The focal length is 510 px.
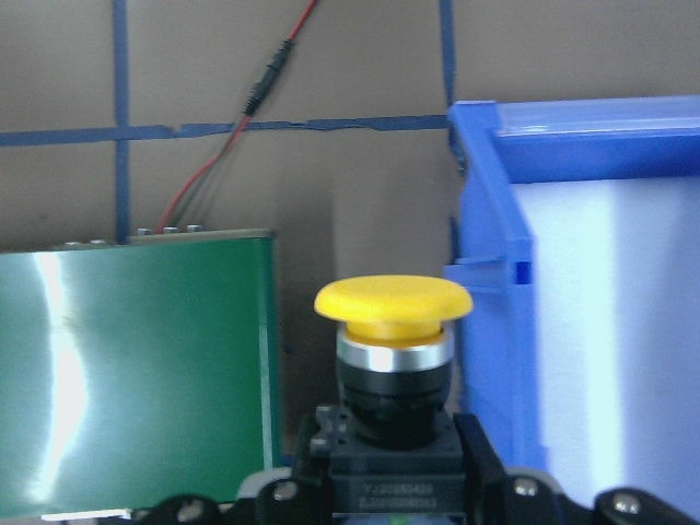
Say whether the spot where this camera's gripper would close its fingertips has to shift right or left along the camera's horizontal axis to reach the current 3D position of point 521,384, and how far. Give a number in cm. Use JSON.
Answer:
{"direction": "right", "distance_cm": 6.4}

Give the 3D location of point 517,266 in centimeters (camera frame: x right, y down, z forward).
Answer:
(7.5, 0.2, 23.1)

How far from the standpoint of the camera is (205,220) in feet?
1.190

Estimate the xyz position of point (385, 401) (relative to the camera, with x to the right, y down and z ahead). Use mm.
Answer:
(9, 36, 130)

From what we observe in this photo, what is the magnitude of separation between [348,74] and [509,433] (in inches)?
10.35

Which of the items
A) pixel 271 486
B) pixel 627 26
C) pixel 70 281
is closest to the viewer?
pixel 271 486

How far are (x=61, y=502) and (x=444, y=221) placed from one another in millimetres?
295

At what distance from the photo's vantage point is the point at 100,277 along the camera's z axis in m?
0.289

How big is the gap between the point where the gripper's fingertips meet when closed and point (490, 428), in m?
0.162

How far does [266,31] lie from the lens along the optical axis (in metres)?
0.368

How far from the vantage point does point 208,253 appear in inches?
11.54

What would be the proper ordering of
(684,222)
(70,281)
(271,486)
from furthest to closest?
(684,222) → (70,281) → (271,486)

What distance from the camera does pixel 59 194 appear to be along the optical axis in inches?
14.16

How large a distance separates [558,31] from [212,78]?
256 millimetres

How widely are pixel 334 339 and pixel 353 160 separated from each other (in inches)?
5.12

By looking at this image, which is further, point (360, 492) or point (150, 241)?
point (150, 241)

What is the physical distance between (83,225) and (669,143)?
1.294 ft

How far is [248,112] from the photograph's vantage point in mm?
362

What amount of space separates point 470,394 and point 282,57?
0.896 ft

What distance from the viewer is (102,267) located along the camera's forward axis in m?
0.289

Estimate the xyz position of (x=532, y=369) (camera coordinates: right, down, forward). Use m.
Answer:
(0.081, 0.048, 0.230)

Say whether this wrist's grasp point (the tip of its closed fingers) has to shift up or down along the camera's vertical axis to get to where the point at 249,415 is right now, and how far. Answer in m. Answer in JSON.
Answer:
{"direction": "down", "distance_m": 0.030}

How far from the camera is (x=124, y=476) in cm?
28.5

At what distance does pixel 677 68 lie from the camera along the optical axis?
0.379 meters

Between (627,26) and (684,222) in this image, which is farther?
(627,26)

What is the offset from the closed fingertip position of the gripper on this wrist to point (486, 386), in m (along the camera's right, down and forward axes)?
(0.069, 0.017, 0.145)

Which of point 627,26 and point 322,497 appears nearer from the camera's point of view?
point 322,497
